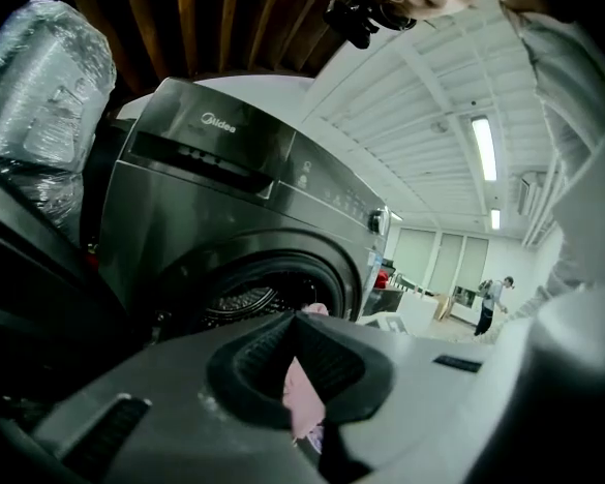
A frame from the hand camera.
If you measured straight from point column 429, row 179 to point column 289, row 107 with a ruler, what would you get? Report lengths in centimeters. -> 289.7 centimeters or so.
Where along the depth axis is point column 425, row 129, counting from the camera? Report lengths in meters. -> Close to 1.476 meters.
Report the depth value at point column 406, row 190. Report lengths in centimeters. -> I'd say 324.8 centimeters.
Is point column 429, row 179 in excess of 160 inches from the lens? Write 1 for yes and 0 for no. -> 0
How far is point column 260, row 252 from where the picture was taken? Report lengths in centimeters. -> I'd say 21.0 centimeters.
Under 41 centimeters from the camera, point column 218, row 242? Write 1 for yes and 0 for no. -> 1
